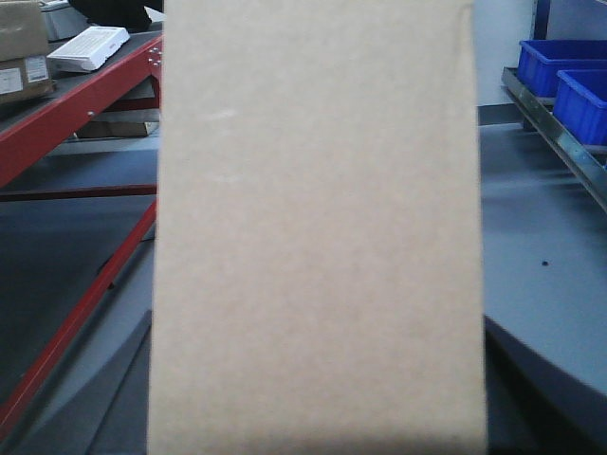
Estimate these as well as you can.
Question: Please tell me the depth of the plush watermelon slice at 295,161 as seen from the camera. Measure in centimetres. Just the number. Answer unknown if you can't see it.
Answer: unknown

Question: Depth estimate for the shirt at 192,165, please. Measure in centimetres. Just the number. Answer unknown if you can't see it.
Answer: unknown

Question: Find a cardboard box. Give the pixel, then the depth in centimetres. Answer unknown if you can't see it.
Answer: 318,218, 7.0 cm

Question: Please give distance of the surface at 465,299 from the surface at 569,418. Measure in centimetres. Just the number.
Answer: 2.0

